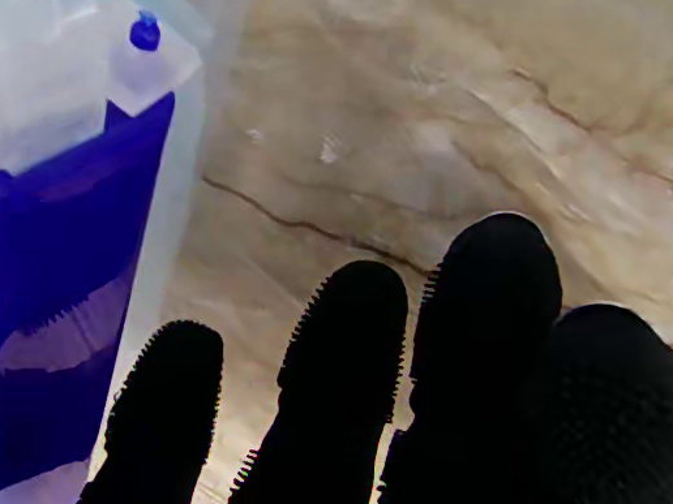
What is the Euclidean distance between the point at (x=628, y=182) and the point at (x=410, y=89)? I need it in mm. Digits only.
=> 34
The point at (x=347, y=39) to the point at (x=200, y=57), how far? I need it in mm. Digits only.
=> 30
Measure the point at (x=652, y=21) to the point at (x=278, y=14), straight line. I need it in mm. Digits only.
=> 56
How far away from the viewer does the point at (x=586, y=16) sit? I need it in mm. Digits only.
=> 102
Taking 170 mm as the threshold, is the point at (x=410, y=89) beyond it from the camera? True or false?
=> False.
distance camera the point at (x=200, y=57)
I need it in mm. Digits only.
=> 134
